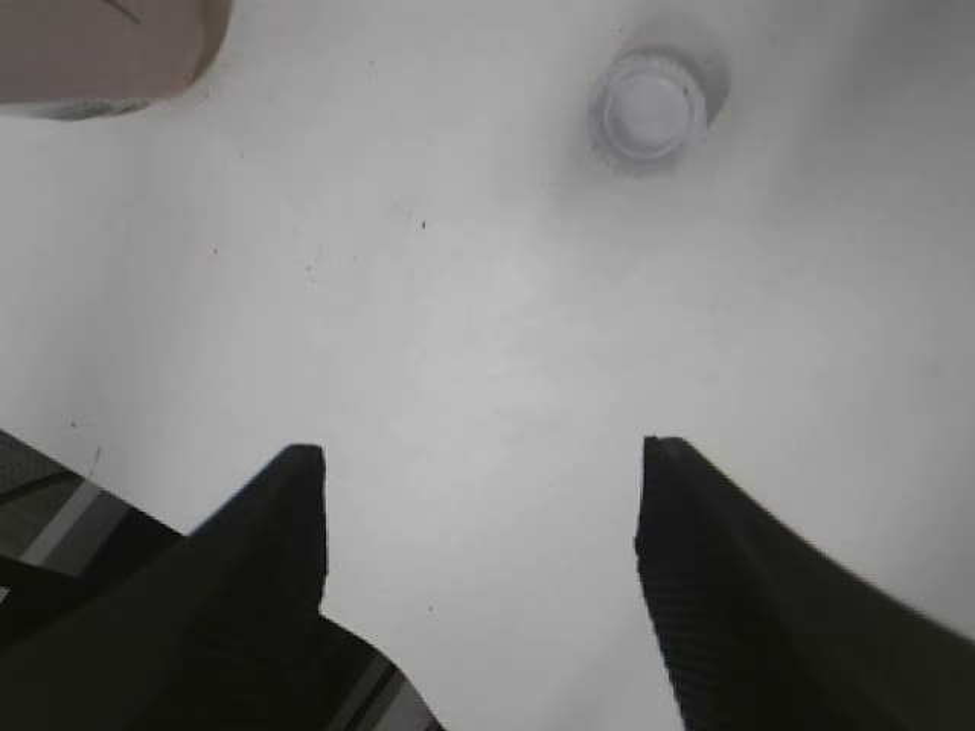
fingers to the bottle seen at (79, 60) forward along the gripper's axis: 3.6 inches.
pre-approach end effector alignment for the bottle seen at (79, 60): Left: 3.7 inches and up: 2.3 inches.
